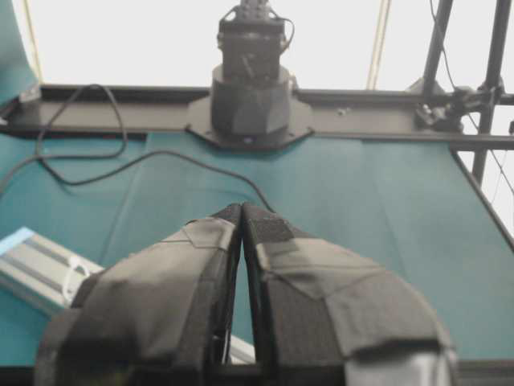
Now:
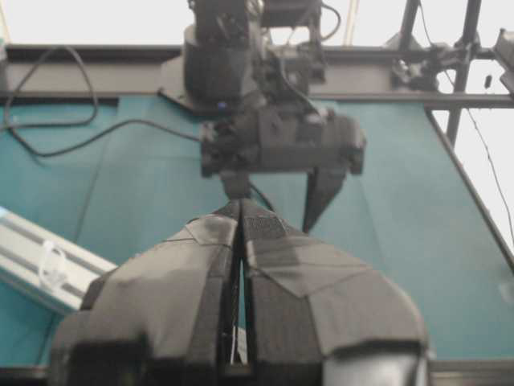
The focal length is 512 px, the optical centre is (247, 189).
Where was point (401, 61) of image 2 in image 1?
[424, 105]
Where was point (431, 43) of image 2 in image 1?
[455, 88]
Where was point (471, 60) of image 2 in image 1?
[495, 105]
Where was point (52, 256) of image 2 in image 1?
[77, 275]
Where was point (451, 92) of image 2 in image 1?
[476, 133]
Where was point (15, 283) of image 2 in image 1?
[38, 301]
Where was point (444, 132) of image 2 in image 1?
[470, 171]
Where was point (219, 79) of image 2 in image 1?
[246, 115]
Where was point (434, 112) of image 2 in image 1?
[459, 152]
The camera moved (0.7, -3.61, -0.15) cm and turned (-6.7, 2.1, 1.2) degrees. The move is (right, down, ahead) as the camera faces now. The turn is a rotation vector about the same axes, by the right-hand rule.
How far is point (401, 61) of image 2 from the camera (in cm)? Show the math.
Same point in image 1: (424, 105)
Lens distortion: small
Without the rotation = (424, 105) rotated by (6.7, -2.1, -1.2) degrees = (405, 40)
Parallax in y = 40 − 61 = -21 px
Pixels from centre = 40 − 189 = -149 px
Depth = (focal length × move down − pixels from centre × move ahead) ÷ parallax = (512 × (-3.61) − (-149) × (-0.15)) ÷ (-21) = (-1848.32 − 22.35) ÷ (-21) = -1870.67 ÷ (-21) = 89.1 cm
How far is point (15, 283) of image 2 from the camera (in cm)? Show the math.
Same point in image 1: (38, 301)
Lens distortion: small
Without the rotation = (38, 301) rotated by (6.7, -2.1, -1.2) degrees = (22, 245)
Parallax in y = 245 − 283 = -38 px
Pixels from centre = 245 − 189 = 56 px
Depth = (focal length × move down − pixels from centre × move ahead) ÷ parallax = (512 × (-3.61) − 56 × (-0.15)) ÷ (-38) = (-1848.32 − (-8.4)) ÷ (-38) = -1839.92 ÷ (-38) = 48.4 cm
